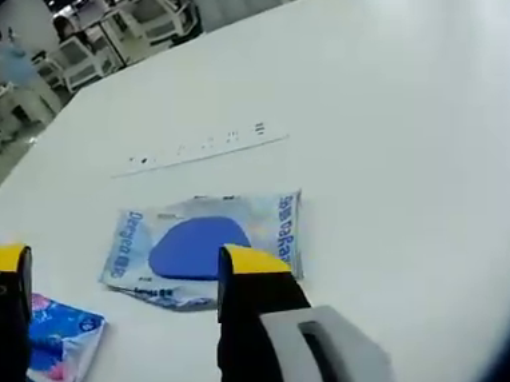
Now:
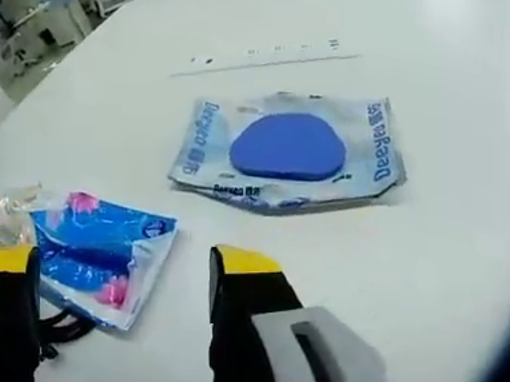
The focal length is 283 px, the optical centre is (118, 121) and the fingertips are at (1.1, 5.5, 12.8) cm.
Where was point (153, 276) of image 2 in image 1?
[87, 361]
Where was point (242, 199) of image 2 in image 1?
[156, 299]
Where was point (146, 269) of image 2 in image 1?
[79, 356]
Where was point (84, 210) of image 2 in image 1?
[36, 308]
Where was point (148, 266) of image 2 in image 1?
[81, 354]
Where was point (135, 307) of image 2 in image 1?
out of view
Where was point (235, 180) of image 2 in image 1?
[152, 283]
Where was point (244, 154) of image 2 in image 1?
[161, 259]
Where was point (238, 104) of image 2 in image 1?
[159, 211]
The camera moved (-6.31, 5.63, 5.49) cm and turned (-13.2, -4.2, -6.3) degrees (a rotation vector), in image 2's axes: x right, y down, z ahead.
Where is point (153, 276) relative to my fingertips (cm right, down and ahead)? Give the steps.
In image 1: (87, 361)
Lens distortion: too large to triangulate
Estimated depth ≈ 19.3 cm
Right of the camera ≈ 2.7 cm
Down from the camera ≈ 11.9 cm
Offset = (right, down, depth) − fingertips = (2.7, 11.9, 19.3) − (1.1, 5.5, 12.8) = (1.6, 6.4, 6.5) cm
Is that point where the fingertips would close? no
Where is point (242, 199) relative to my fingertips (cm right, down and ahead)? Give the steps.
In image 1: (156, 299)
Lens distortion: too large to triangulate
Estimated depth ≈ 21.1 cm
Right of the camera ≈ 10.2 cm
Down from the camera ≈ 6.4 cm
Offset = (right, down, depth) − fingertips = (10.2, 6.4, 21.1) − (1.1, 5.5, 12.8) = (9.1, 0.9, 8.3) cm
Is that point where the fingertips would close? no
